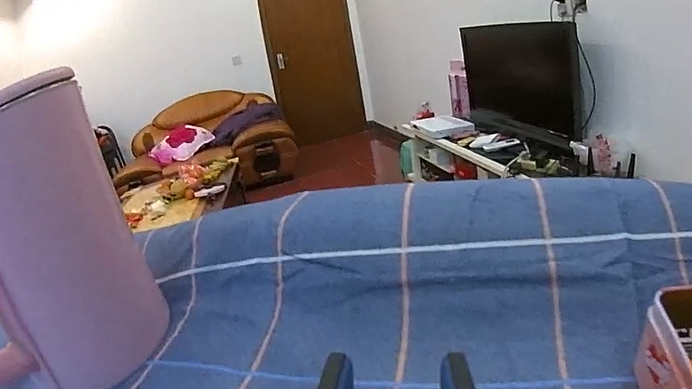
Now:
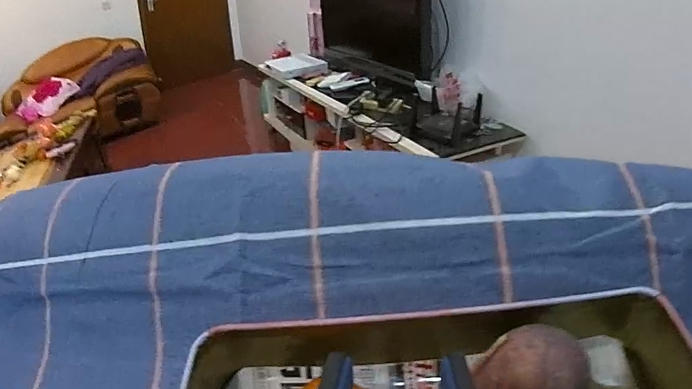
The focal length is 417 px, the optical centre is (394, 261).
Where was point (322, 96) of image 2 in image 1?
[477, 156]
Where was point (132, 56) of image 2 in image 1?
[267, 110]
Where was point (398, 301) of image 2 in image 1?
out of view
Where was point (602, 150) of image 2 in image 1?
out of view
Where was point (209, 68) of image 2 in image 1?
[340, 127]
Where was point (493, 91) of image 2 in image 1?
[643, 151]
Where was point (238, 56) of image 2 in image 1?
[369, 117]
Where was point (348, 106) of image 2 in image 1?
[506, 166]
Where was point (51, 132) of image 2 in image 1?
[198, 174]
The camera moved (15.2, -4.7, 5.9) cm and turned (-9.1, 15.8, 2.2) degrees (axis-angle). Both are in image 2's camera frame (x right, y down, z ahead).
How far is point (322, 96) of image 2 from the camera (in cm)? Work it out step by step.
In image 1: (477, 156)
Lens distortion: too large to triangulate
Depth ~ 152.5 cm
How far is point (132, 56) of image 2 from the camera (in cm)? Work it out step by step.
In image 1: (267, 110)
Lens distortion: too large to triangulate
Depth ~ 253.0 cm
